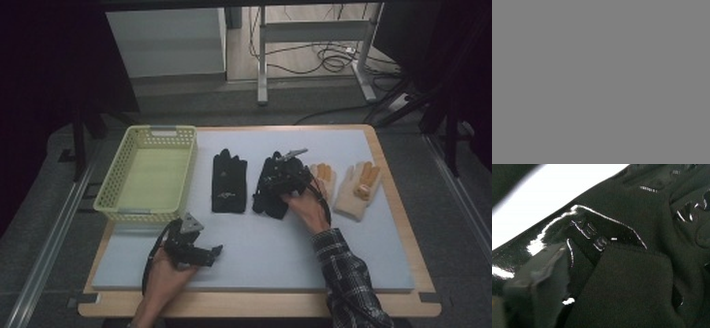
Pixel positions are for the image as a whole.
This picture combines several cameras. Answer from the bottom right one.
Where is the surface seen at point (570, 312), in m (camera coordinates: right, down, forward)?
(-0.013, 0.028, 0.089)

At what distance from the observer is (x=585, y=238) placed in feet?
0.33

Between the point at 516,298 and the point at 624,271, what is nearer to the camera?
the point at 516,298

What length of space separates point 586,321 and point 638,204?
0.199 feet

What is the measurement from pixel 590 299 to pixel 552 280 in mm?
21

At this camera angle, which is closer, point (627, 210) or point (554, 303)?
point (554, 303)

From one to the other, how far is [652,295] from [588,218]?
47 mm

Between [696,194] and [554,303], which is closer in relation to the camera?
[554,303]

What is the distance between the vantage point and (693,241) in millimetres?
96

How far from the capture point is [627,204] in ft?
0.35

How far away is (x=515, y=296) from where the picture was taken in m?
0.07

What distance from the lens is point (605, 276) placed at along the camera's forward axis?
0.303 ft

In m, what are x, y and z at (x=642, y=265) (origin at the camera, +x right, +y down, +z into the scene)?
(0.019, 0.009, 0.093)

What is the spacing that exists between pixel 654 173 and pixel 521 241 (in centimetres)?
7.9

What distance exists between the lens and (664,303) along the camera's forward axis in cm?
8.6

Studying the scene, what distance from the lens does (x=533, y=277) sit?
0.226ft

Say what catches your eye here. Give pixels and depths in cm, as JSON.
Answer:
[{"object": "black glove", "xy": [647, 274], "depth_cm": 9.1}]

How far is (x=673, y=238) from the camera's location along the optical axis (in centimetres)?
9.7
